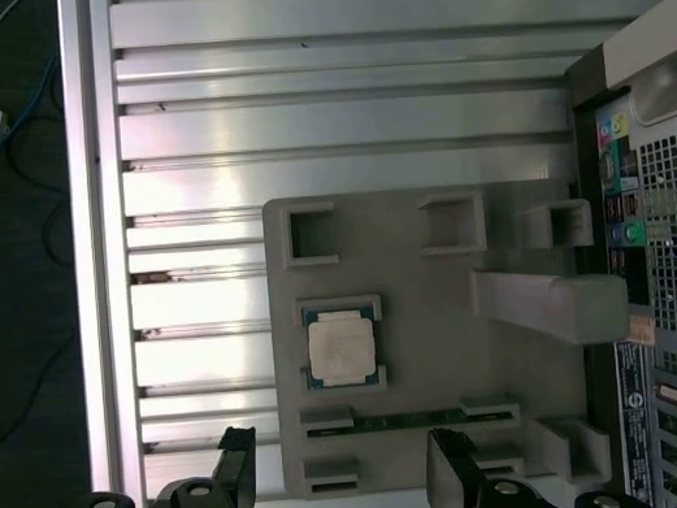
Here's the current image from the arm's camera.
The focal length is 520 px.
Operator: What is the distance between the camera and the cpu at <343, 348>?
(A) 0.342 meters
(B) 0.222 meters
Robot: (A)
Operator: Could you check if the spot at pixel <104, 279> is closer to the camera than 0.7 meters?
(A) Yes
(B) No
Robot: (A)
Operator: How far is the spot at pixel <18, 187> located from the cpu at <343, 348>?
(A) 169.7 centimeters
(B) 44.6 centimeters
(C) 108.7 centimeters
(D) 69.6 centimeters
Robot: (C)
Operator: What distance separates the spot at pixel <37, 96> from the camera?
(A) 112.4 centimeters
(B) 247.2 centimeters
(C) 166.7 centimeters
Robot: (A)
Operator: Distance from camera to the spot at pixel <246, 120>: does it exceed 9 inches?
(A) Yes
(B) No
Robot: (A)
